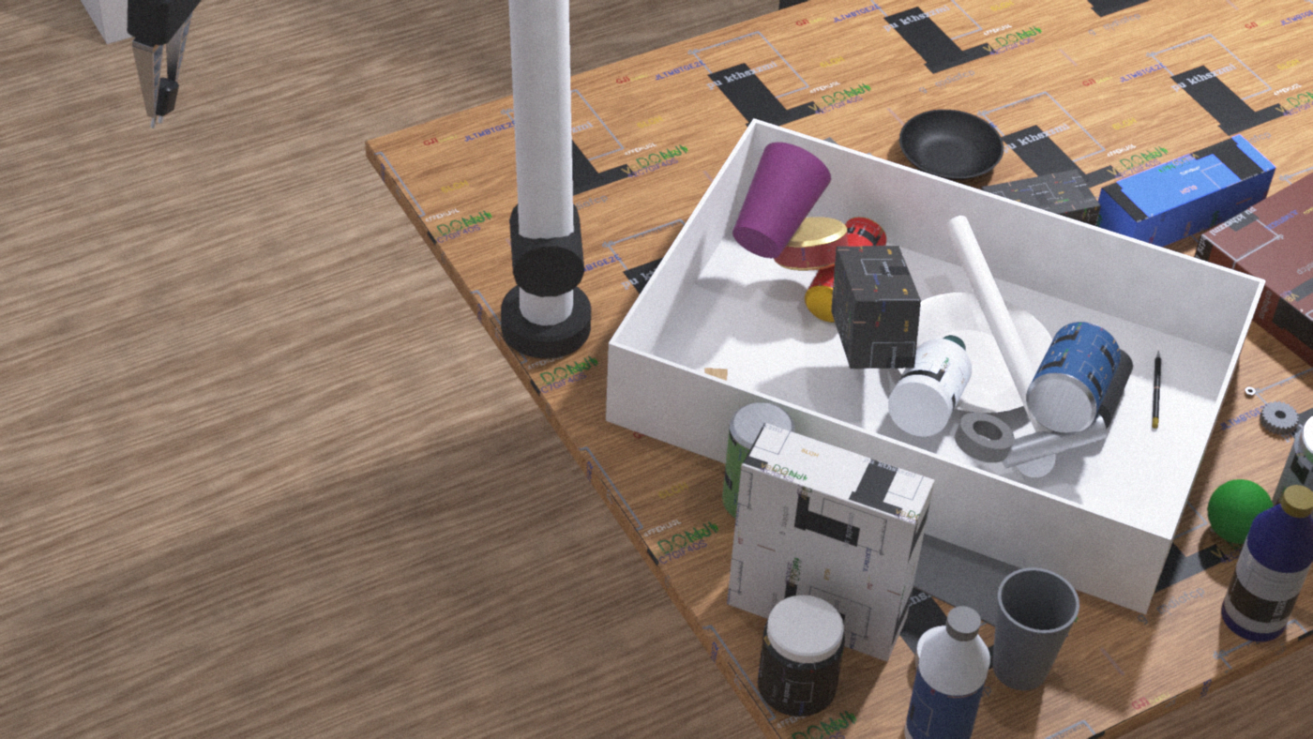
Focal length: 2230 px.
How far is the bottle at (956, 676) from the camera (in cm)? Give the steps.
Actual size: about 6.2 cm
Edges: (917, 668), (984, 683)
Size in pixels = sqrt((984 - 917)^2 + (683 - 668)^2) = 69 px
Distance from the camera = focal length * actual size / size in pixels = 2230 * 6.2 / 69 = 200.4 cm
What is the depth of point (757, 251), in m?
2.457
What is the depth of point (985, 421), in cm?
230.3
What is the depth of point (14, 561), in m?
3.227
